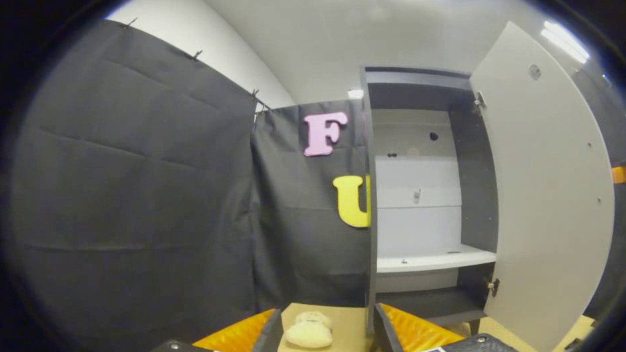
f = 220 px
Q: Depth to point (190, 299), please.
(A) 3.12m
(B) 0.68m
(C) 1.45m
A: (B)
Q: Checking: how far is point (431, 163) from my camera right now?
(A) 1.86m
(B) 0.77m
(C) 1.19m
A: (B)
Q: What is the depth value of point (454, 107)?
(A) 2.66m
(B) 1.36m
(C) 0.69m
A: (C)
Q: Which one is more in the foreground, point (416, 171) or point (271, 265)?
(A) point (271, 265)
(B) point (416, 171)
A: (B)
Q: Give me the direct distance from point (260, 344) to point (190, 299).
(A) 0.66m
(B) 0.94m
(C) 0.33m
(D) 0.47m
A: (B)
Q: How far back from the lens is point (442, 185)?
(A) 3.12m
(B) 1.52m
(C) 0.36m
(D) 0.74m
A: (D)
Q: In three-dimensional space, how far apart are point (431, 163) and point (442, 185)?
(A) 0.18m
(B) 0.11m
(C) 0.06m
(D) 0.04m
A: (B)
